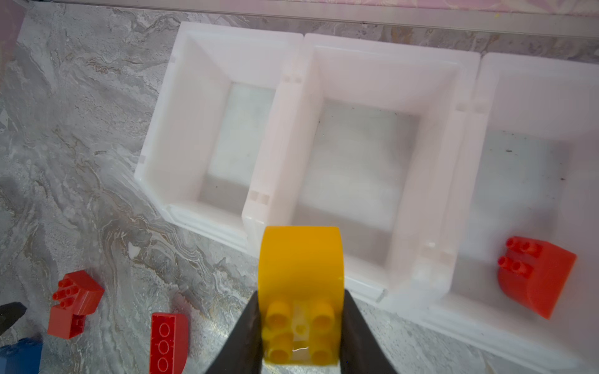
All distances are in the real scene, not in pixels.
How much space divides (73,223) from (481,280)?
0.500 meters

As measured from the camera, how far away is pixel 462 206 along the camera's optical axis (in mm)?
126

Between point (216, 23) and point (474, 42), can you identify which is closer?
point (474, 42)

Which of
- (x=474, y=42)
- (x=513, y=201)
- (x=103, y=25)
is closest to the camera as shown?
(x=513, y=201)

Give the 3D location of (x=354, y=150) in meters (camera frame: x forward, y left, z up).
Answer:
(0.220, -0.055, 0.031)

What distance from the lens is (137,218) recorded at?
0.910 feet

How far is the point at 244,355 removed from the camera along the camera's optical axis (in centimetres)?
6.2

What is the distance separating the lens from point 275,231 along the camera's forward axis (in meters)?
0.089

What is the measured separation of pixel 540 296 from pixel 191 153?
31.9 cm

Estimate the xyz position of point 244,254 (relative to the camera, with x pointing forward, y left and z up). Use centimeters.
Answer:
(23.9, 6.4, -7.7)

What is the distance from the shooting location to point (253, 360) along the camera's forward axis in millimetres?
72

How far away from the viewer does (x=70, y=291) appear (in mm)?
257

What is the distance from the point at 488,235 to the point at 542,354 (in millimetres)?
79

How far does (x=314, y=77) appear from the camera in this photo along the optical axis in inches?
6.91

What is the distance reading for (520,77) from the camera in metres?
0.129

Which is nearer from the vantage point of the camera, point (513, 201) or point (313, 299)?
point (313, 299)

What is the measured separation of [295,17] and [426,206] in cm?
25.5

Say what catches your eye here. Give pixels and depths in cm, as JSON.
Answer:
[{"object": "red curved brick", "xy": [538, 278], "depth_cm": 15.1}, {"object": "yellow curved brick", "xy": [301, 265], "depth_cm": 7.9}]
